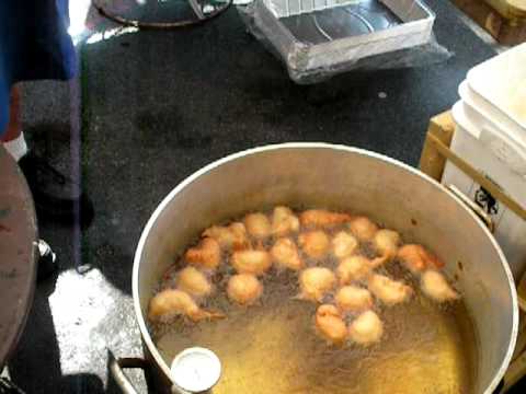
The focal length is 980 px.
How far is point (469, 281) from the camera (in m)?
1.609
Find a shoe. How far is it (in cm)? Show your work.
Pixel: (55, 193)
Edge pixels: (20, 159), (89, 224)
Size in the image = sqrt((89 - 20)^2 + (224 - 159)^2) = 95 px
True size ≈ 19.6 cm
Distance = focal length * true size / size in the image = 980 * 19.6 / 95 = 202.2 cm
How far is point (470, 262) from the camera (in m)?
1.588
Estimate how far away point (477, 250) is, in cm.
155.1
